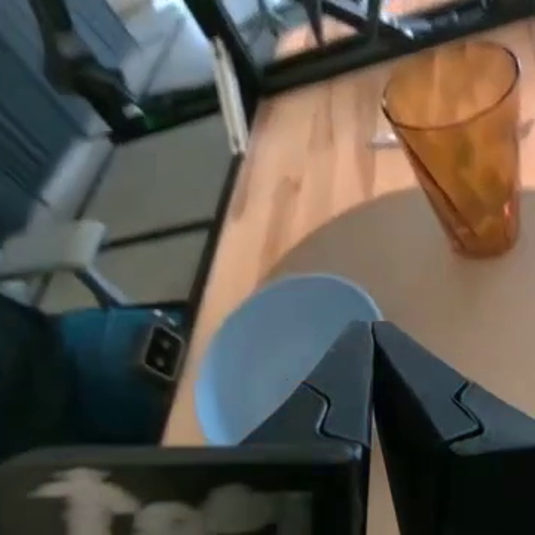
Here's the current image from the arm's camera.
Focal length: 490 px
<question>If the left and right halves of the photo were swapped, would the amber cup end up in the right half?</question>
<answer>no</answer>
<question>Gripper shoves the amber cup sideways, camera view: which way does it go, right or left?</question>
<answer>right</answer>
